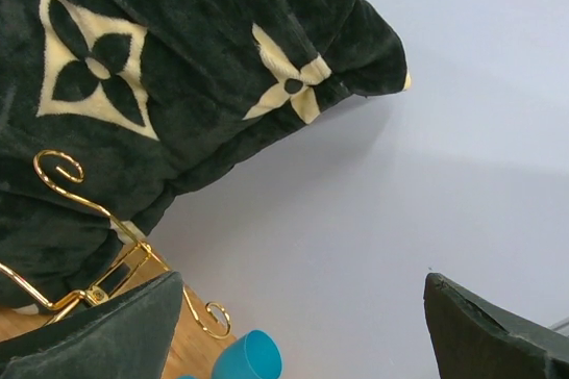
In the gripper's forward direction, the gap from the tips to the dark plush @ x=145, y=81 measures 11 in.
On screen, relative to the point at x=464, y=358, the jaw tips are higher.
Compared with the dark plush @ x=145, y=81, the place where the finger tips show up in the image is lower.
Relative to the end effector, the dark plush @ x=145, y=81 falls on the left.
